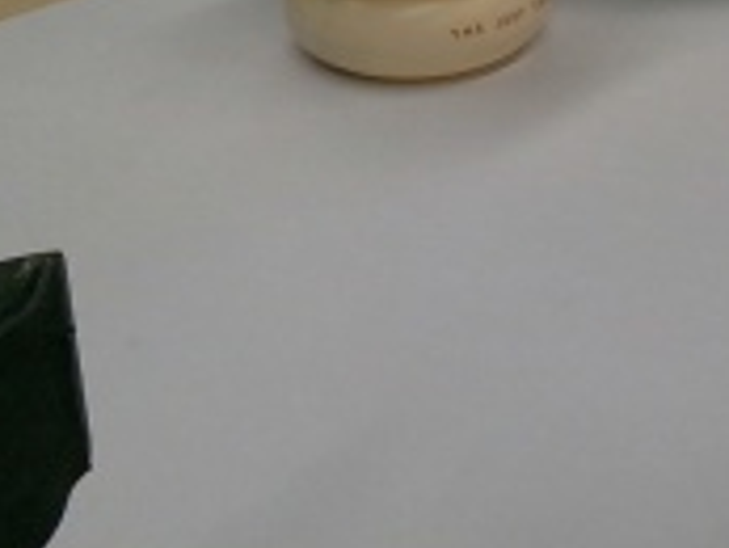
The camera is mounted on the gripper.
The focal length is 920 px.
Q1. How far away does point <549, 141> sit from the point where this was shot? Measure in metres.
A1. Approx. 0.301 m.

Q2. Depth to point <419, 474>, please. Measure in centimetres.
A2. Approx. 19.8 cm.

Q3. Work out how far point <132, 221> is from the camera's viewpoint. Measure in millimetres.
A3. Approx. 286 mm.

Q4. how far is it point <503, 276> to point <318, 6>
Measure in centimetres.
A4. Approx. 13.9 cm.

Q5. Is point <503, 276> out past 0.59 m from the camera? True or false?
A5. False.

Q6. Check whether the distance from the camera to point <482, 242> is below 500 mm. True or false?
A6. True.

